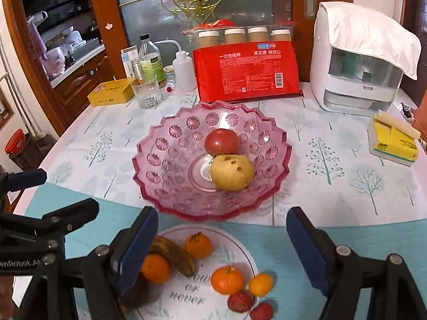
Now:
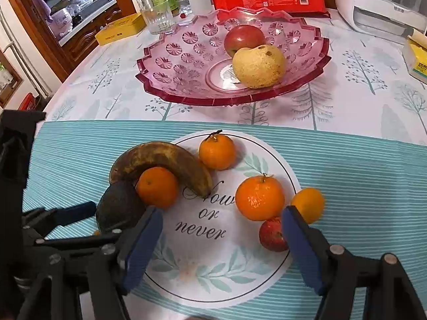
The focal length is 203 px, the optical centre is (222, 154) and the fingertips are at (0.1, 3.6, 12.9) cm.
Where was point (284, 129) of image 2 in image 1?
[248, 226]
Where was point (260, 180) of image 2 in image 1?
[227, 271]
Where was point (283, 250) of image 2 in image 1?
[244, 312]
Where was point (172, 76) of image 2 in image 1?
[161, 174]
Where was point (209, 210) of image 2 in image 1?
[192, 285]
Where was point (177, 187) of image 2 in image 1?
[170, 269]
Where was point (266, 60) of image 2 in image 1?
[237, 175]
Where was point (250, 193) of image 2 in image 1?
[220, 279]
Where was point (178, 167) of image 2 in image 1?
[170, 257]
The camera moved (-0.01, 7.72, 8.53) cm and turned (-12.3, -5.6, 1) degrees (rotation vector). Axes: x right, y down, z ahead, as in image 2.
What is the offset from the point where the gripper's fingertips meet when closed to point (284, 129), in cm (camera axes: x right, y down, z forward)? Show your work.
In image 1: (248, 226)
Lens distortion: too large to triangulate
Depth ≈ 24.3 cm
Right of the camera ≈ 7.7 cm
Down from the camera ≈ -3.0 cm
Offset = (right, down, depth) − fingertips = (7.7, -3.0, 24.3) − (0.1, 3.6, 12.9) = (7.6, -6.6, 11.4) cm
If I closed now, would that point be between the fingertips? no
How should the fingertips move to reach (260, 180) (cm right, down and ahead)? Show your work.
In image 1: (227, 271)
Lens distortion: too large to triangulate
Depth ≈ 17.6 cm
Right of the camera = (x − centre x) × depth / focal length = (260 − 222) × 17.6 / 203 = 3.3 cm
Down from the camera = (y − centre y) × depth / focal length = (180 − 154) × 17.6 / 203 = 2.3 cm
Offset = (right, down, depth) − fingertips = (3.3, 2.3, 17.6) − (0.1, 3.6, 12.9) = (3.2, -1.3, 4.7) cm
If I closed now, would that point be between the fingertips? no
